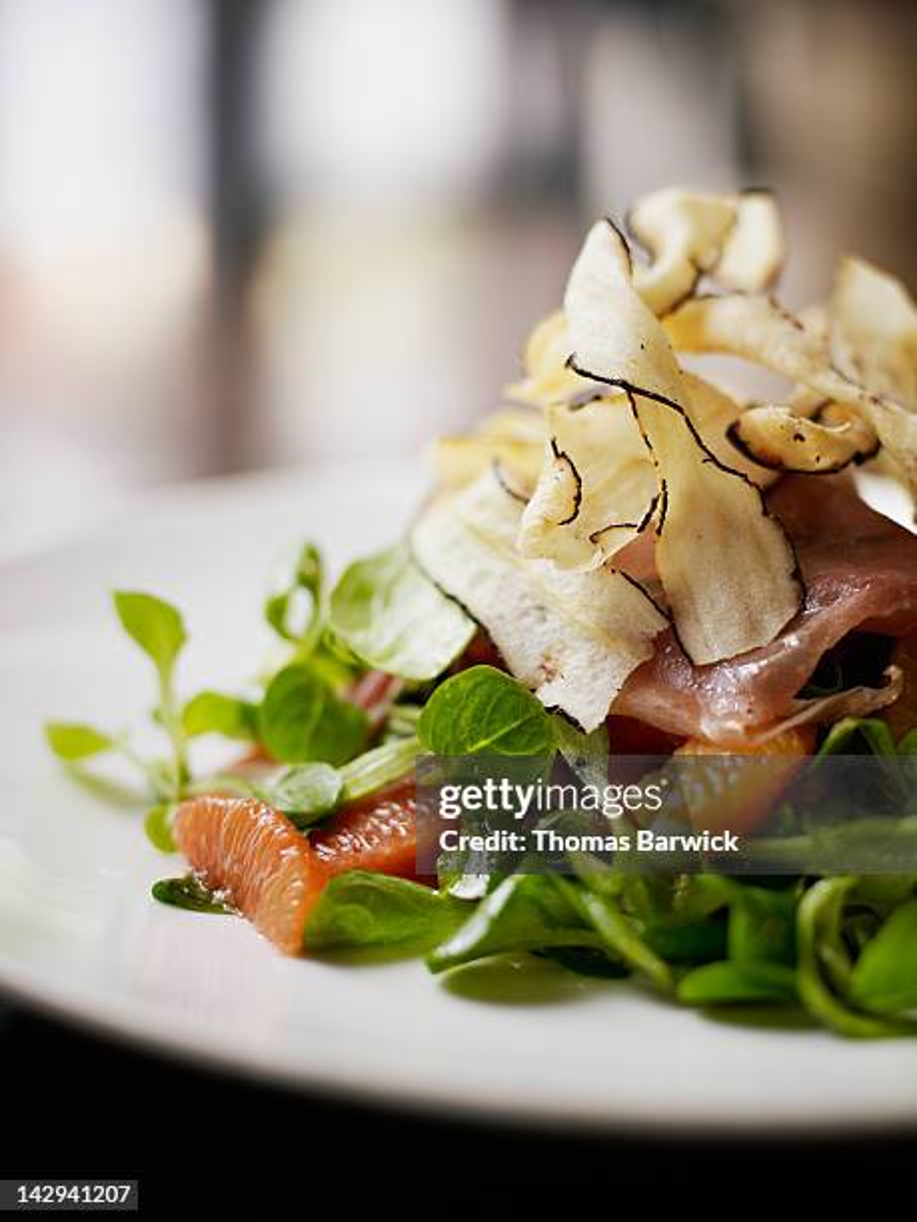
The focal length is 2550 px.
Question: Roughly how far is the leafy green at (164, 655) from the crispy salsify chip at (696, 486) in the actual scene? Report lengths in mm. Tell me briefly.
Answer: Around 128 mm, point to point.

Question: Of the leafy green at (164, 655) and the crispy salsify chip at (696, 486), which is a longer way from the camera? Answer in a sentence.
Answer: The leafy green is deeper.

